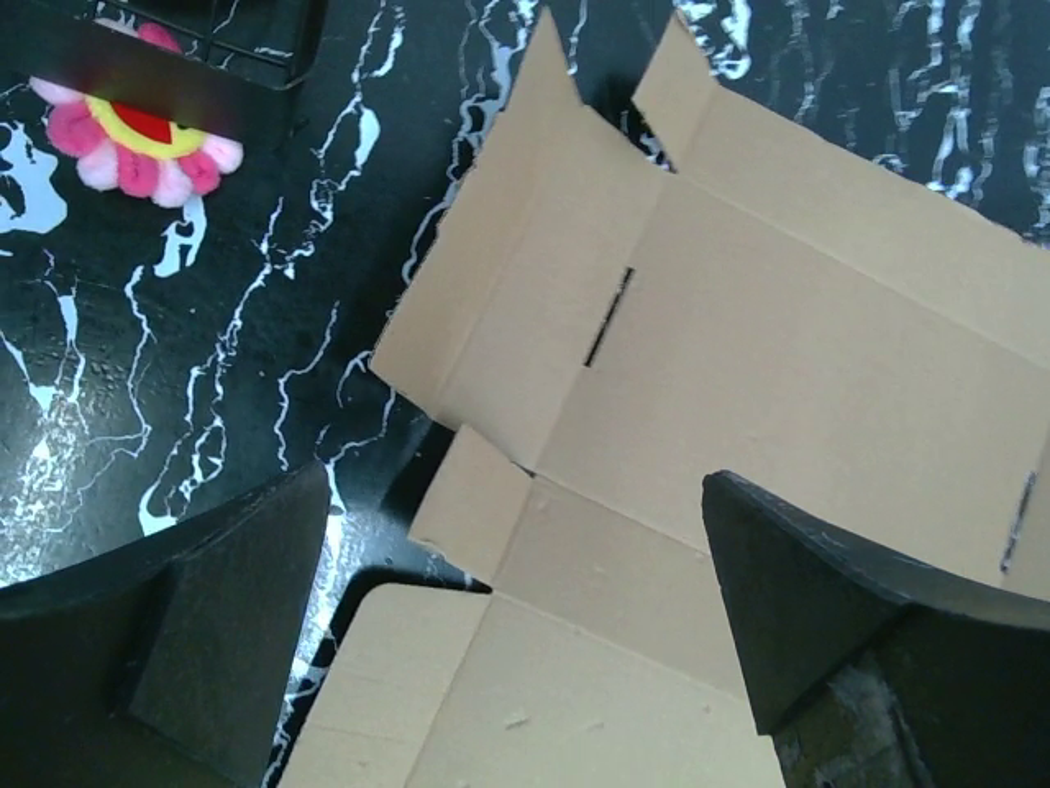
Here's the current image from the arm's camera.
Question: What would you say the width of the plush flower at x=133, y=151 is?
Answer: roughly 2.9 centimetres

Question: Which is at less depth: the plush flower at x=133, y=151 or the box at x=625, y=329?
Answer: Pretty sure it's the plush flower.

